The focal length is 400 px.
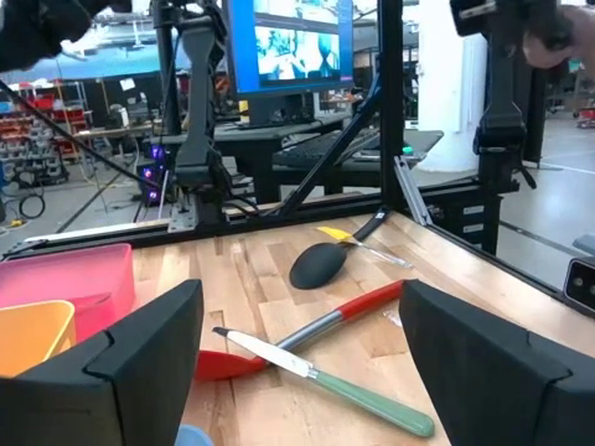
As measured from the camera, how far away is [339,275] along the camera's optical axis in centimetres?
55.2

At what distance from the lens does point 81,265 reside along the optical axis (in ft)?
1.560

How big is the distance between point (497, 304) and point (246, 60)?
850 millimetres

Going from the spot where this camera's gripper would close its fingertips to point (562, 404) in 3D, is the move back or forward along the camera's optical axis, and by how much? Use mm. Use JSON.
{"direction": "back", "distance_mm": 51}

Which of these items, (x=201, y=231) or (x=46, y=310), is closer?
(x=46, y=310)

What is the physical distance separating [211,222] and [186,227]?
0.046m

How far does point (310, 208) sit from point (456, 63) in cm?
333.5

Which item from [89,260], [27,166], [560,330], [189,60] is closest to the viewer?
[560,330]

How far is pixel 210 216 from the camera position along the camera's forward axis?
722 millimetres

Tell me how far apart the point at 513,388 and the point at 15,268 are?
53.9 centimetres

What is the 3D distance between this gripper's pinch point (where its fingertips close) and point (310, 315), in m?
0.359

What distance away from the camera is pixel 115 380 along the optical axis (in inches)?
2.24

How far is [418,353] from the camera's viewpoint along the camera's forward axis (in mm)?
99

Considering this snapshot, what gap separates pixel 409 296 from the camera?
10.4 cm

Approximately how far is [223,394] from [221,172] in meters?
0.446

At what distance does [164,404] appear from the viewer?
76 mm

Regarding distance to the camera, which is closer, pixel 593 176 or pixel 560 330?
pixel 560 330

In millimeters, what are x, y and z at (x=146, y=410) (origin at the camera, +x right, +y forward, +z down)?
(-27, 68, 33)

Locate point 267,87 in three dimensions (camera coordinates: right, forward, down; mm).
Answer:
(-85, 1096, -371)

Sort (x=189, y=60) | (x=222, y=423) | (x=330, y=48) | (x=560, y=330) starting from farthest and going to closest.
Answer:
(x=330, y=48) → (x=189, y=60) → (x=560, y=330) → (x=222, y=423)

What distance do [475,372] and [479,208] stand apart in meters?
0.870

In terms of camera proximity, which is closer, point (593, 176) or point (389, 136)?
point (389, 136)

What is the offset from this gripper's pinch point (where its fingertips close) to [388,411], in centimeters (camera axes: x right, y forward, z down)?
(6.5, 19.1, 12.0)

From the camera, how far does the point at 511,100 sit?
81.1 centimetres

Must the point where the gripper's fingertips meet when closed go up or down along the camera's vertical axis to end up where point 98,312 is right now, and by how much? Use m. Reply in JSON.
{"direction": "down", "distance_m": 0.069}

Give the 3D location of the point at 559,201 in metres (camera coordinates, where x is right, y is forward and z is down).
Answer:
(1.611, 2.594, -0.133)

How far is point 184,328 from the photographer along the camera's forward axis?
0.086 meters
